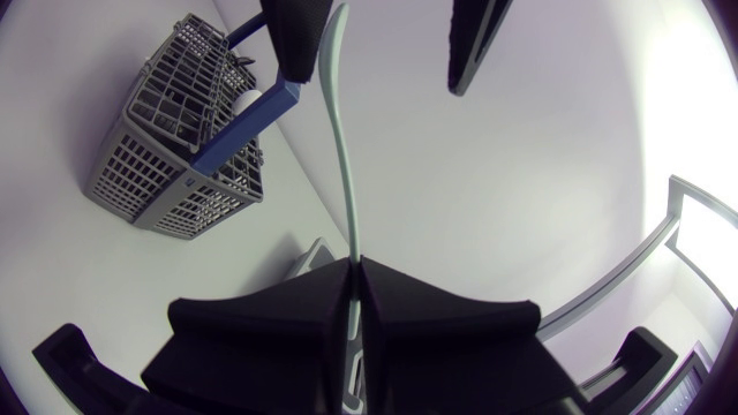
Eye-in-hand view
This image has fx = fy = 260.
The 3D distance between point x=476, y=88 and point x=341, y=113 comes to 14 inches.
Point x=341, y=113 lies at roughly 26 inches from the camera.
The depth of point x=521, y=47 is 21 inches.
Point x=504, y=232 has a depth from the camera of 28 inches.
